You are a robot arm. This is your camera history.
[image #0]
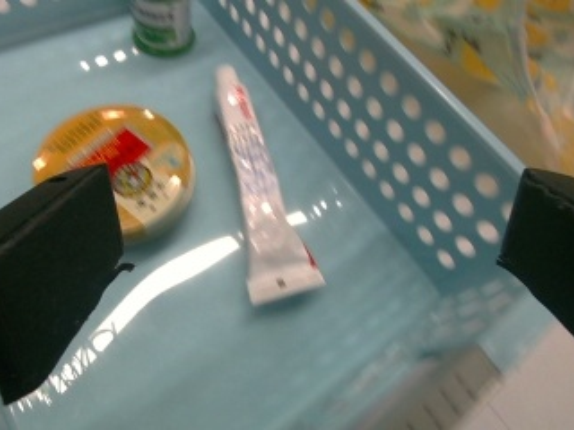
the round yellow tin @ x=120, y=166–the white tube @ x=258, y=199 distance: 6.6 cm
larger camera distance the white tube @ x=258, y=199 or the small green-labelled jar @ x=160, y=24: the small green-labelled jar
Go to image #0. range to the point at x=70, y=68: 23.0 cm
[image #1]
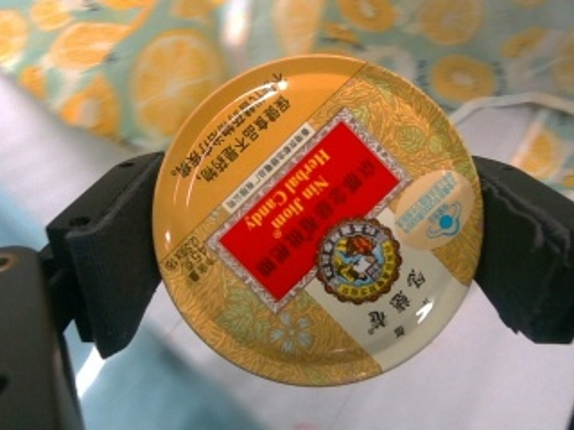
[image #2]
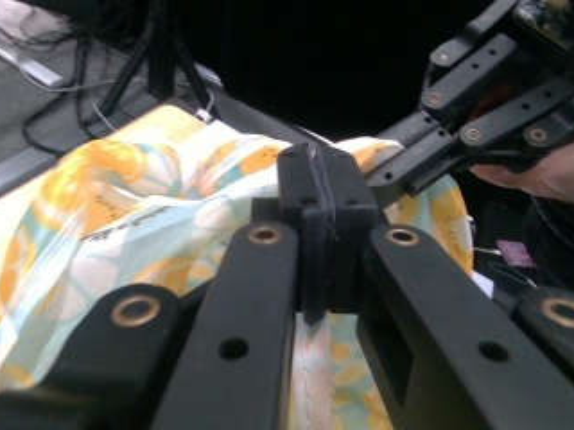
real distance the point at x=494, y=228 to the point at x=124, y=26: 178.8 cm
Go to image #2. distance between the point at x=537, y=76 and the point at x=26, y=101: 174.4 cm
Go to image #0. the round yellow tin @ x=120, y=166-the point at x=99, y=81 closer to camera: the round yellow tin @ x=120, y=166
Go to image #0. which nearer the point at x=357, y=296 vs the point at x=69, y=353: the point at x=69, y=353
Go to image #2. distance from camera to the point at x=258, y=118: 166.1 cm
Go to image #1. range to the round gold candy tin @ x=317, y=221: 7.2 cm
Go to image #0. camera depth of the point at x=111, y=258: 8.1 cm
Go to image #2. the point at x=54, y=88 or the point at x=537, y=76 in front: the point at x=537, y=76
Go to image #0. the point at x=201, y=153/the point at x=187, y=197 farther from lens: the point at x=201, y=153
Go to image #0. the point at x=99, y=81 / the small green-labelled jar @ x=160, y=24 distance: 4.9 cm
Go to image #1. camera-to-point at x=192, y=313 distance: 7.2 cm
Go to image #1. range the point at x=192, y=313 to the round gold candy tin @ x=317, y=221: 2.8 cm
